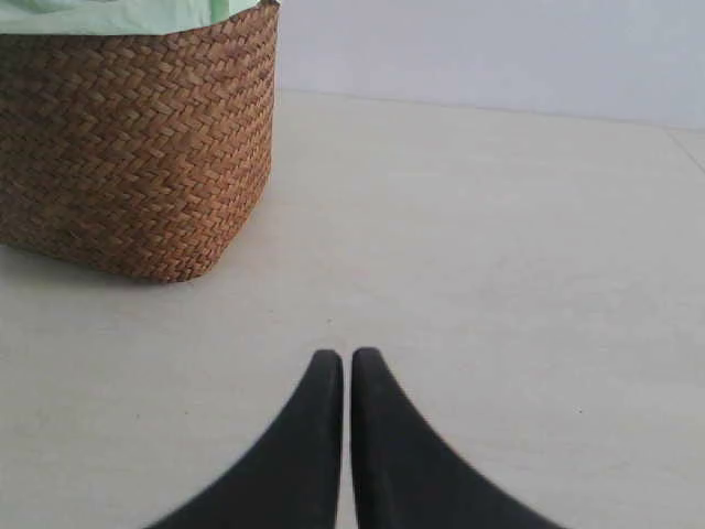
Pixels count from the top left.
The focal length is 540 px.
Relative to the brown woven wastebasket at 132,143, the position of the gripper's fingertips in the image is lower.
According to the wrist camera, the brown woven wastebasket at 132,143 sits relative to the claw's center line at 1.9 centimetres up.
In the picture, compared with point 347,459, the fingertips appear higher.
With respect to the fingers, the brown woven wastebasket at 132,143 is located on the left.
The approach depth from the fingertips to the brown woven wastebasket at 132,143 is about 19.3 centimetres.
